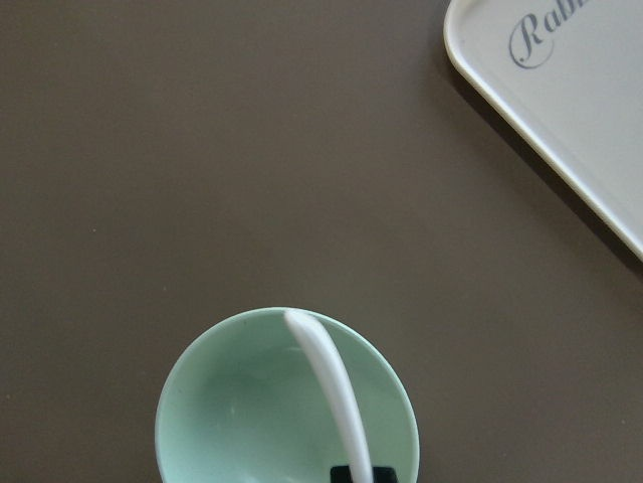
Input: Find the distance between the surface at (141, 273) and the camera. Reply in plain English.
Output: Looking through the camera, the surface at (141, 273) is about 0.302 meters away.
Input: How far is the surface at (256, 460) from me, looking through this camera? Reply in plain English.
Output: The range from the camera to the surface at (256, 460) is 0.273 meters.
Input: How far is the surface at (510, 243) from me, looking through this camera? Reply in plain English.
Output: The surface at (510, 243) is at a depth of 0.269 meters.
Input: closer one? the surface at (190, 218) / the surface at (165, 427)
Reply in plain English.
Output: Checking the surface at (190, 218) against the surface at (165, 427), the one with less depth is the surface at (165, 427).
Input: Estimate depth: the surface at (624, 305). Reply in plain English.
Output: The surface at (624, 305) appears at a camera distance of 0.259 meters.
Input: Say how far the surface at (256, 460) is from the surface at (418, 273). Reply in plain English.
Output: The surface at (256, 460) and the surface at (418, 273) are 0.146 meters apart.
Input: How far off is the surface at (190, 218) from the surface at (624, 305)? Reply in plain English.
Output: The direct distance between the surface at (624, 305) and the surface at (190, 218) works out to 0.261 meters.
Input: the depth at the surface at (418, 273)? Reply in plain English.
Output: The depth of the surface at (418, 273) is 0.276 meters.
